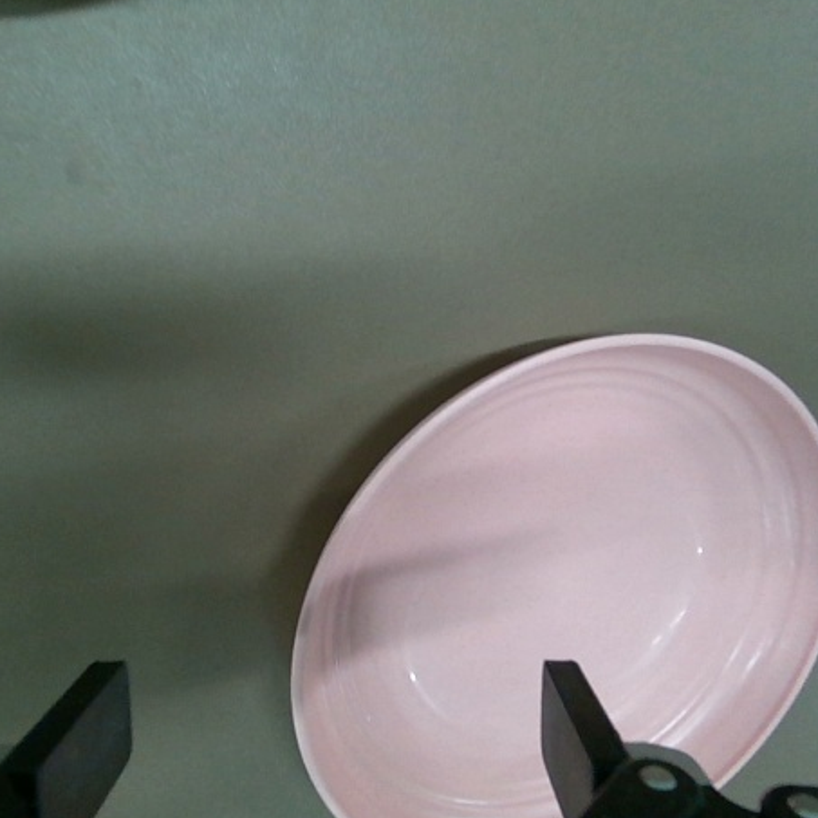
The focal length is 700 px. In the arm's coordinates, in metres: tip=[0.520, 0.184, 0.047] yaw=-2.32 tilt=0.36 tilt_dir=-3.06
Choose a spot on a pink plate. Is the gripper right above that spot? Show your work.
Pink plate: pixel (618, 508)
Going straight down, the gripper lands at: (312, 600)
Gap right in the picture: about 0.110 m
Gap up in the picture: about 0.001 m
Picture right, in the arm's axes = (cos(yaw), sin(yaw)) = (cos(-2.32), sin(-2.32)) = (-0.681, -0.732)
Picture up, in the arm's axes = (-sin(yaw), cos(yaw)) = (0.732, -0.681)
Move = gap right * picture right + gap up * picture up = 0.110 * (-0.681, -0.732) + 0.001 * (0.732, -0.681) = (-0.074, -0.081) m
New position = tip + move = (0.520, 0.184) + (-0.074, -0.081) = (0.446, 0.103) m
Length of the move = sqrt((-0.074)^2 + (-0.081)^2) = 0.110 m
Lined up (within 0.02 m)? 0.110 >= 0.02, so no
